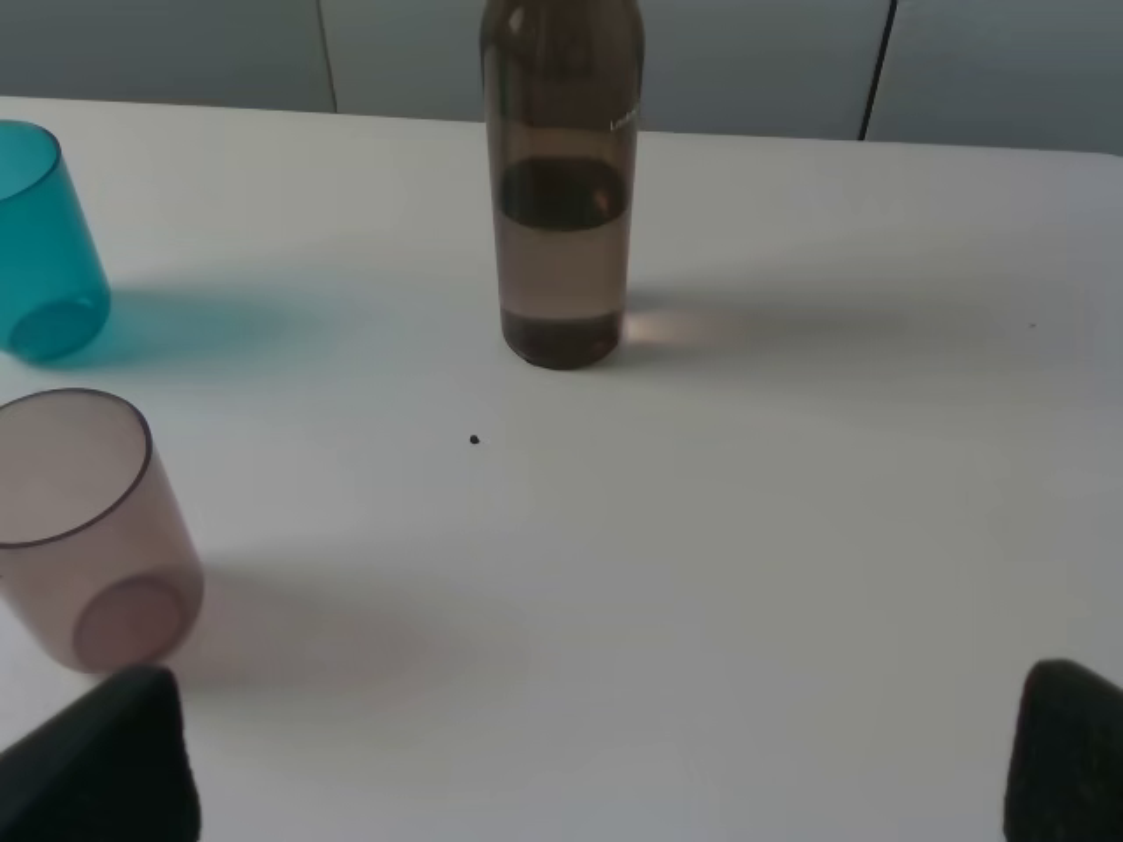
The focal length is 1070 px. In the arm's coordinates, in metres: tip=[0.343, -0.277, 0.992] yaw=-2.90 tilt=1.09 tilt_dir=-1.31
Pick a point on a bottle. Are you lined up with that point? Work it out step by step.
Bottle: at (564, 176)
Where the gripper would land, going straight down: below the picture
Gap right in the picture ≈ 0.002 m
Gap up in the picture ≈ 0.302 m
Picture right, in the arm's axes = (cos(yaw), sin(yaw)) = (cos(-2.90), sin(-2.90)) = (-0.971, -0.239)
Picture up, in the arm's axes = (-sin(yaw), cos(yaw)) = (0.239, -0.971)
Move = gap right × picture right + gap up × picture up = 0.002 × (-0.971, -0.239) + 0.302 × (0.239, -0.971) = (0.070, -0.294) m
New position = tip + move = (0.343, -0.277) + (0.070, -0.294) = (0.413, -0.571) m
Length of the move = √(0.070² + (-0.294)²) = 0.302 m
Lined up (within 0.02 m)? 0.302 ≥ 0.02, so no
